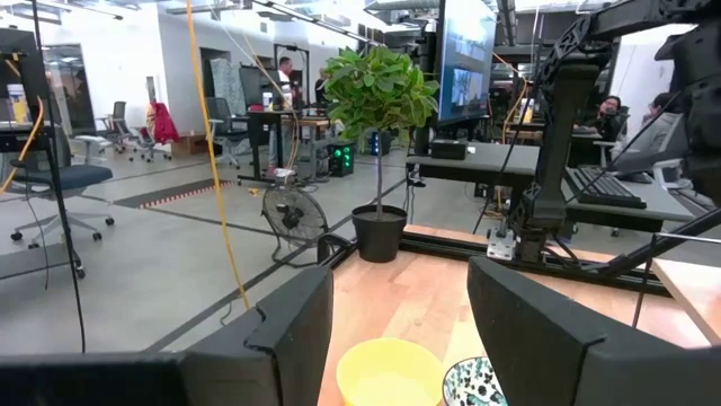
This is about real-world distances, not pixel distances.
Measured point to point, pixel <286, 126> and pixel <377, 362> are 4.52 metres apart.
Seen from the camera, of pixel <377, 362> and pixel <285, 24> the further one is pixel <285, 24>.
When pixel <286, 126> and pixel <117, 199> are compared by distance to the camera, the closer is pixel <117, 199>.
The straight-line distance between pixel <589, 222> and pixel <395, 161> is 4.13 metres.
The estimated depth of pixel <589, 222> from the camera is 1.02 metres.
Relative to the camera, pixel <395, 161> sits at a depth of 5.09 metres.
The actual distance between pixel <117, 199> and pixel <466, 42> is close to 3.97 metres.
